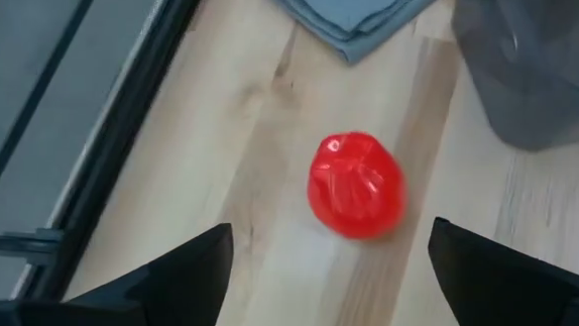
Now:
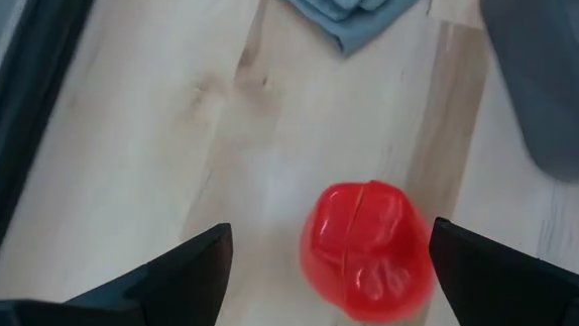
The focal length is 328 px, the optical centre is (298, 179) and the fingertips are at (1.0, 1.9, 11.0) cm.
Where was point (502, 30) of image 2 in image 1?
[470, 42]
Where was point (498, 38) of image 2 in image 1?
[466, 48]
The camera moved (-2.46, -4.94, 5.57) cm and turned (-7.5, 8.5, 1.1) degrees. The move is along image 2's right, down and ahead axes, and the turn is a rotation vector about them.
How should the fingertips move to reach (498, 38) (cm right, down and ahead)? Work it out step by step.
In image 1: (466, 48)
Lens distortion: small
Without the rotation = (466, 48) rotated by (7.5, -8.5, -1.1) degrees = (414, 3)
Shift in x = 414 - 498 = -84 px
Pixels from centre = 414 - 298 = 116 px
Depth = (focal length × move right - pixels from centre × move ahead) / shift = (328 × (-2.46) - 116 × 5.57) / (-84) = (-806.88 - 646.12) / (-84) = -1453 / (-84) = 17.3 cm
Right of the camera ≈ 10.7 cm
Down from the camera ≈ -7.5 cm
From the fingertips = (right, down, depth) - fingertips = (10.7, -7.5, 17.3) - (1.0, 1.9, 11.0) = (9.7, -9.4, 6.3) cm
Between the fingers? no
